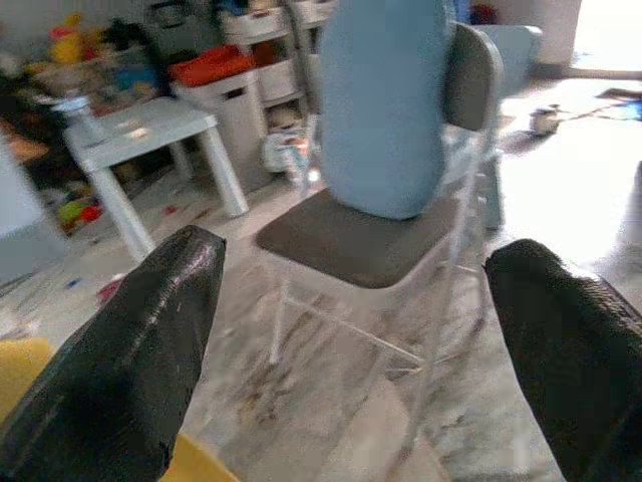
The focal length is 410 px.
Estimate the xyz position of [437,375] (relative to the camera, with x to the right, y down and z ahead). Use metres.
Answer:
(0.279, 0.328, 0.983)

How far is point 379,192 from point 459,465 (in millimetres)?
570

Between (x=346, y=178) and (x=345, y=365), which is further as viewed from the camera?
(x=345, y=365)

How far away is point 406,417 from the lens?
2.991ft

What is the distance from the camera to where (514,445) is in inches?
32.75

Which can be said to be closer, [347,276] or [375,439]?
[347,276]

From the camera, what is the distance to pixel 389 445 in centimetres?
87.0

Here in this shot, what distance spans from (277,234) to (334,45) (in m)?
0.404

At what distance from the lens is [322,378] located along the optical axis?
3.385ft

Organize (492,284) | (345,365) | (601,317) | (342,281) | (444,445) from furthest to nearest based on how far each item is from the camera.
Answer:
1. (345,365)
2. (444,445)
3. (342,281)
4. (492,284)
5. (601,317)

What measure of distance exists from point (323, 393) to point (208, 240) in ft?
3.209

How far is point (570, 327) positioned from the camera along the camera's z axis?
0.239ft

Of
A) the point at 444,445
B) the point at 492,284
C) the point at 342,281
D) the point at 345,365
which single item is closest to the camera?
the point at 492,284

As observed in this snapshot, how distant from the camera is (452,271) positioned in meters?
0.788

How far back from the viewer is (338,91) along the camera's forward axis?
0.838m

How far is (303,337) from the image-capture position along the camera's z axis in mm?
1153

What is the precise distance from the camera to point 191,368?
0.080 meters

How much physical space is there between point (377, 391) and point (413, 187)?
50.2cm

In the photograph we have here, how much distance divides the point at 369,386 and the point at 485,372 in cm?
27.6

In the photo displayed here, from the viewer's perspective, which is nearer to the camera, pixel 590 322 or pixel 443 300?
pixel 590 322

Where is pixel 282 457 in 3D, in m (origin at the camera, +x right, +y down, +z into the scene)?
(-0.086, 0.476, 0.888)

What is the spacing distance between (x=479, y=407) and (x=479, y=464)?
0.124 metres

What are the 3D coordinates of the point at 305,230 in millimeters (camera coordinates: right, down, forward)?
(-35, -17, 862)
